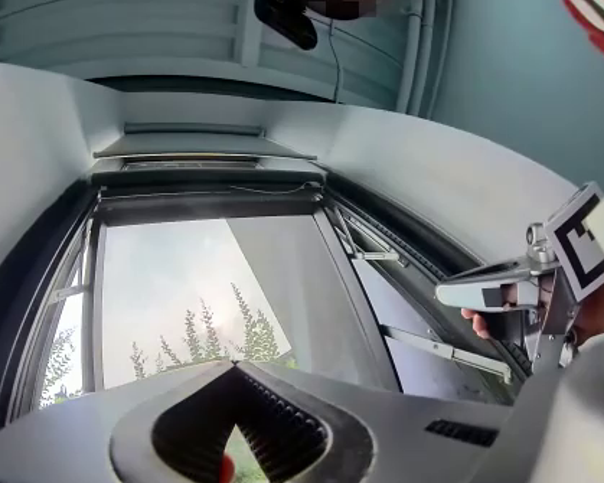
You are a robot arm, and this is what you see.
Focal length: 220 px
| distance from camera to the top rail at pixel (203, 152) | 58cm |
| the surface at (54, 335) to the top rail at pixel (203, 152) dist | 59cm |
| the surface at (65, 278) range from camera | 23cm |
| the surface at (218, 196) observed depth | 55cm |
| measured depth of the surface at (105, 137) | 51cm |
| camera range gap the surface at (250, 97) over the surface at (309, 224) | 34cm |
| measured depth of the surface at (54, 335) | 18cm |
